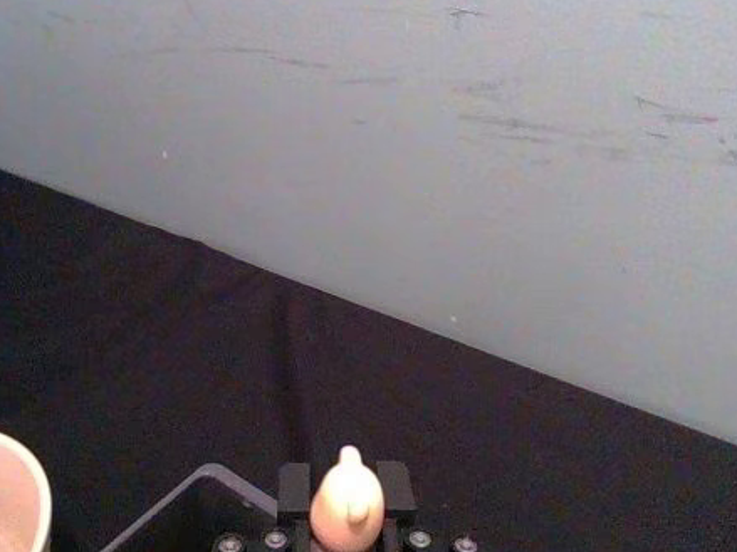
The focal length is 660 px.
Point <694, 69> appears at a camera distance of 0.335 m.
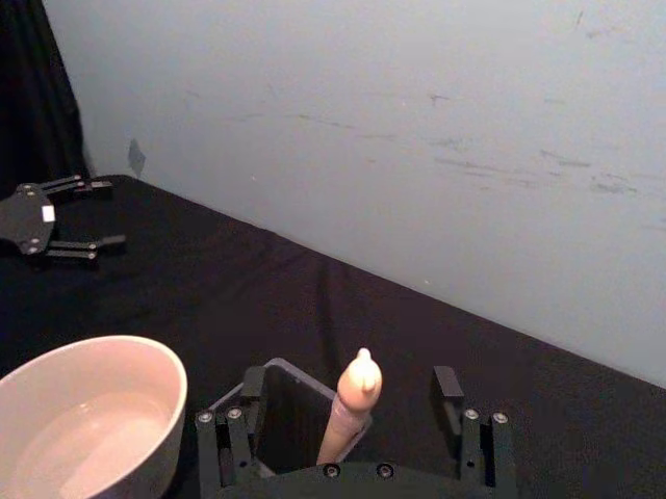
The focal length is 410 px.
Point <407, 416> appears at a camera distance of 0.330 m.
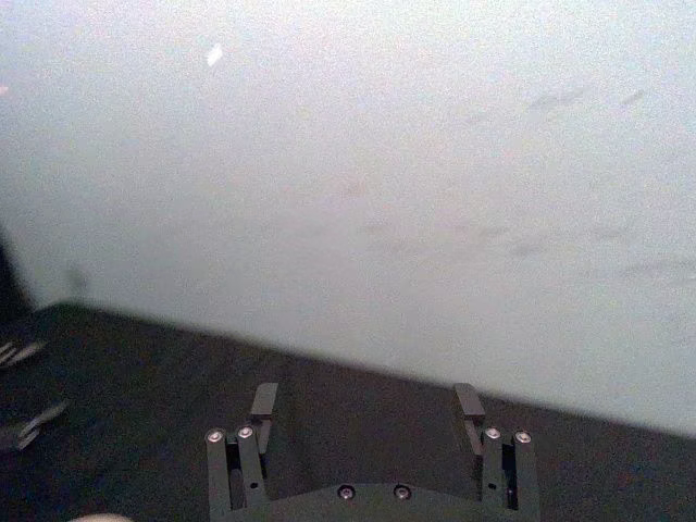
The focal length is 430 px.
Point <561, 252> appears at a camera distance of 0.349 m.
